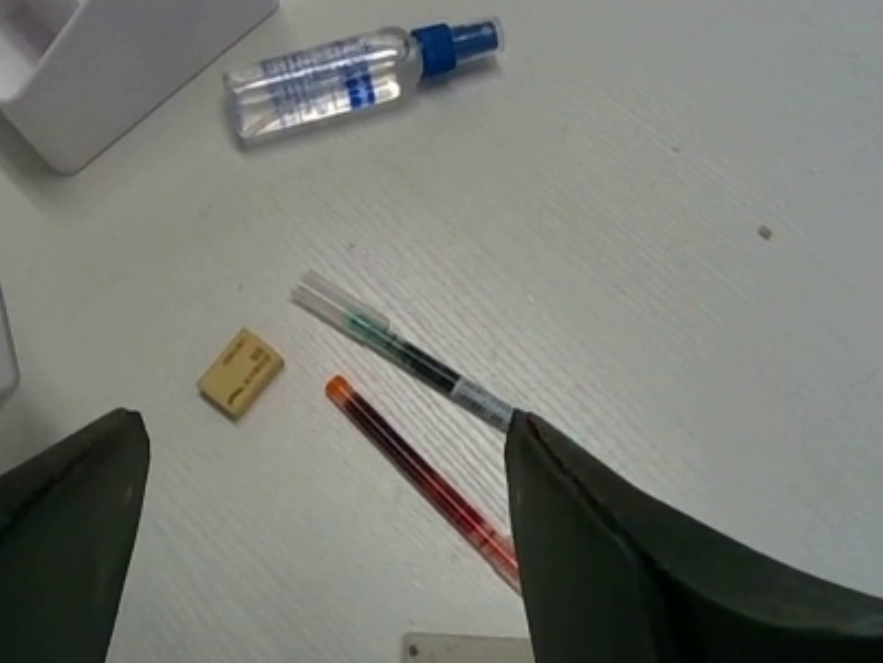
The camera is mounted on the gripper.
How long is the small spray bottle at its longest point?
13.1 cm

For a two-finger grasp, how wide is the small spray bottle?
3.3 cm

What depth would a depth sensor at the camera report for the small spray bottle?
39.8 cm

